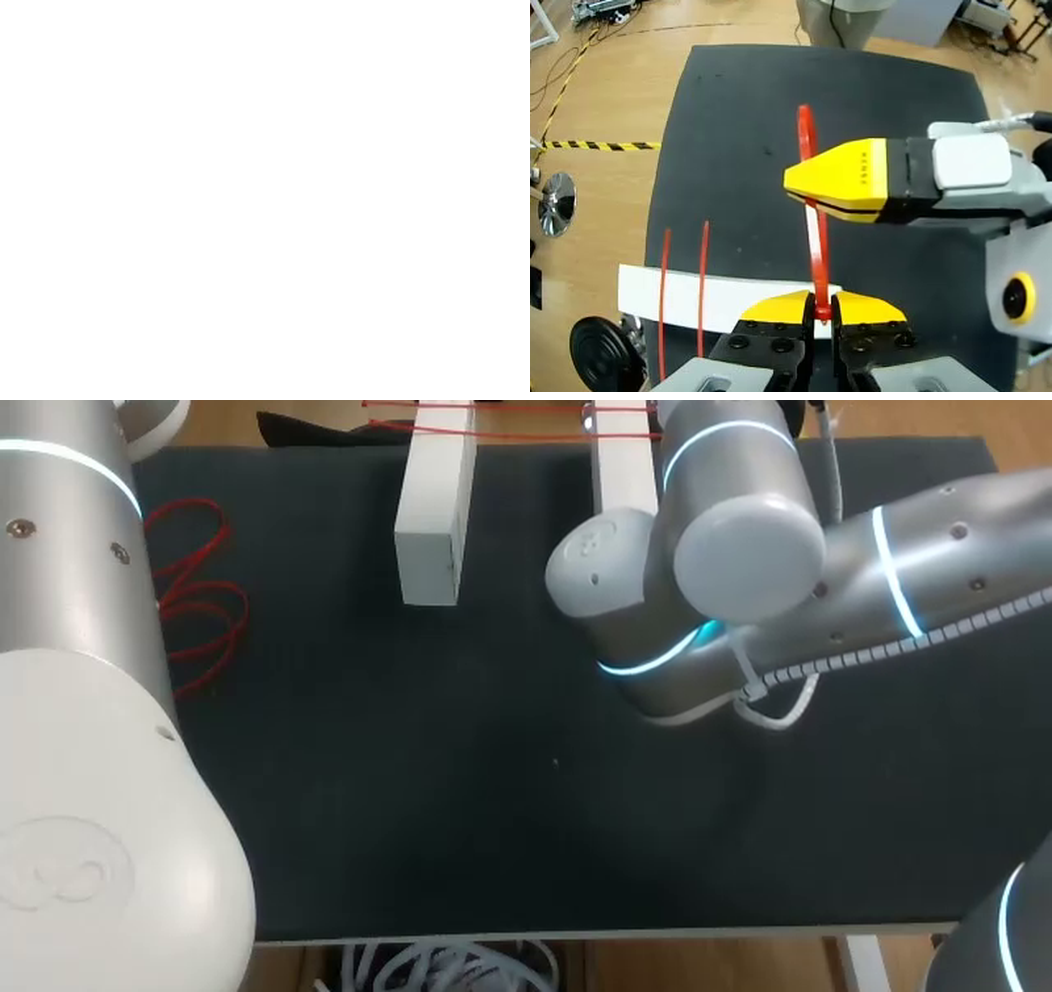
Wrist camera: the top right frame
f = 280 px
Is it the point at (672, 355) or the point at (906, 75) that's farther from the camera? point at (906, 75)
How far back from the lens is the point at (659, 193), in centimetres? 43.9
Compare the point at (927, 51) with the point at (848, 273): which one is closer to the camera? point at (848, 273)
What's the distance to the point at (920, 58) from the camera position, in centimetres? 153.4
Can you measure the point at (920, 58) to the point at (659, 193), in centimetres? 178.0
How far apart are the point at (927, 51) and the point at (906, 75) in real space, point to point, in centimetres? 143.1
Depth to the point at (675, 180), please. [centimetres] 44.6
